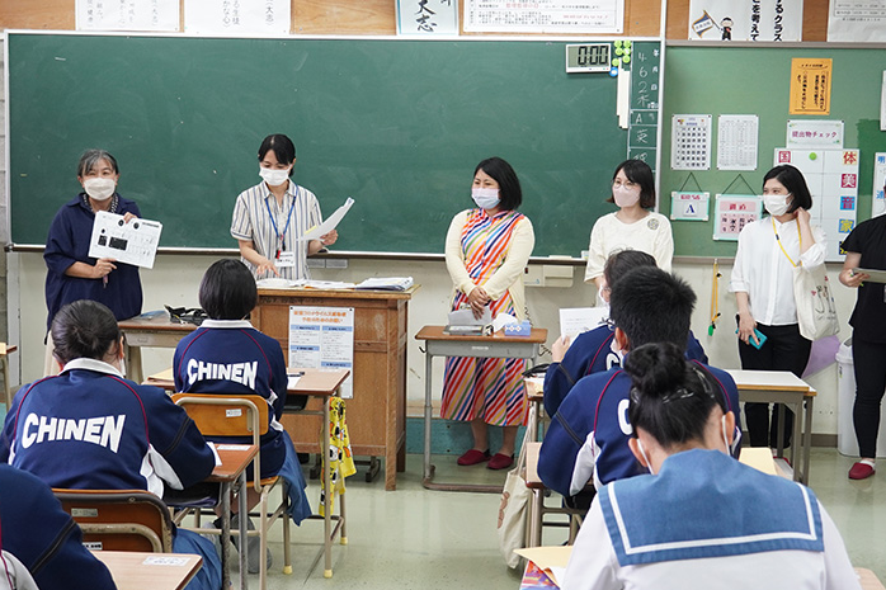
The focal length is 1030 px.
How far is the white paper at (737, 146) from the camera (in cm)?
568.0
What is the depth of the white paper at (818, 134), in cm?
565.6
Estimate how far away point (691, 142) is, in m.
5.69
